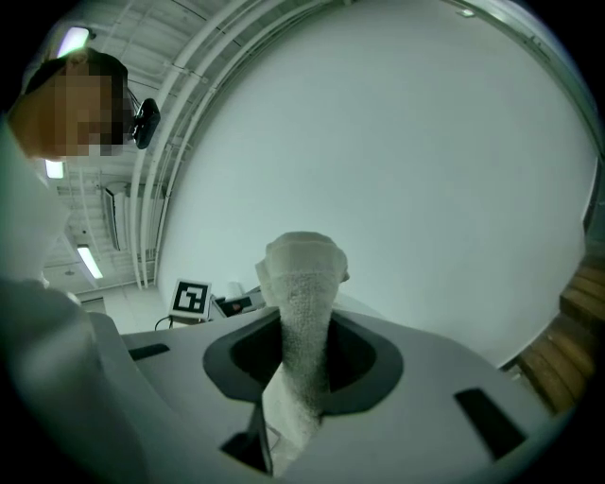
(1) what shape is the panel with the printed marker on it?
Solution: it's roughly square.
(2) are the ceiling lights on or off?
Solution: they're switched on.
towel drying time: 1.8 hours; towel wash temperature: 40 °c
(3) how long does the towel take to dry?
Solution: 1.8 hours
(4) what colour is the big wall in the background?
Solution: white, with a slight green tint
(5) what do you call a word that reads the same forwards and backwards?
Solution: it's called a palindrome.
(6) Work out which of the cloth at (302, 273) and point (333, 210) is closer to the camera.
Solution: The cloth at (302, 273).
